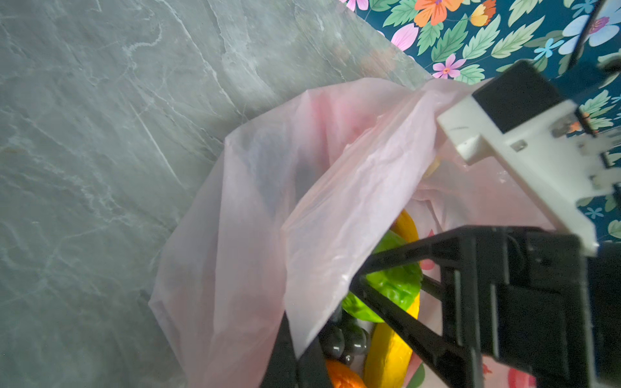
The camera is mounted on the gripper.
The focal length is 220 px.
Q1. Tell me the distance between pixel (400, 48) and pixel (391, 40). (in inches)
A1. roughly 1.0 inches

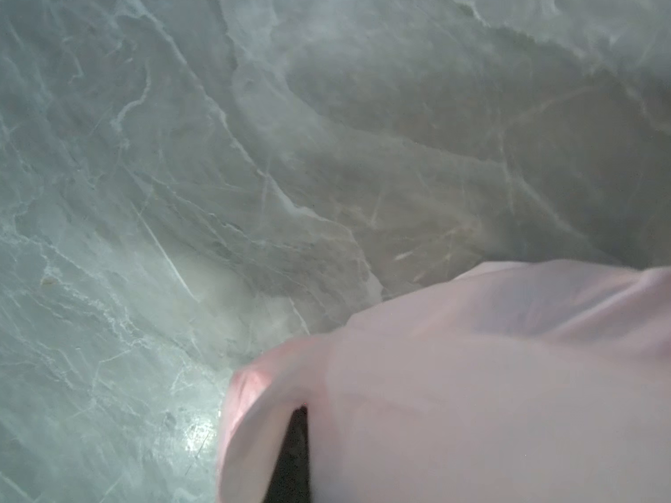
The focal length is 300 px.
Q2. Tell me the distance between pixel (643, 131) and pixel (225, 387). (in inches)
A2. roughly 11.8 inches

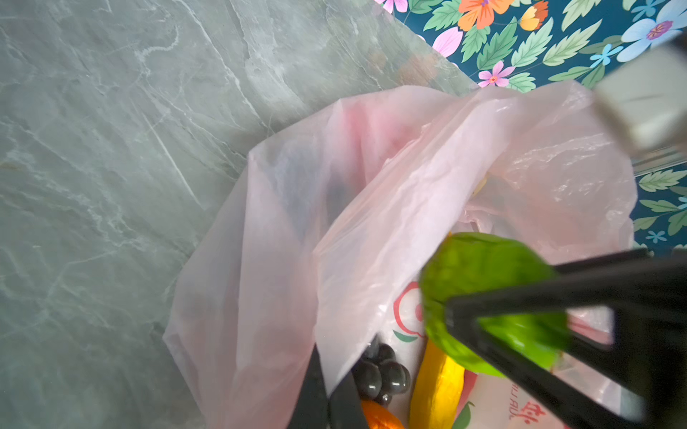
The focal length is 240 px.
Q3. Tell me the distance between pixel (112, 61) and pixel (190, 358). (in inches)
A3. roughly 7.0 inches

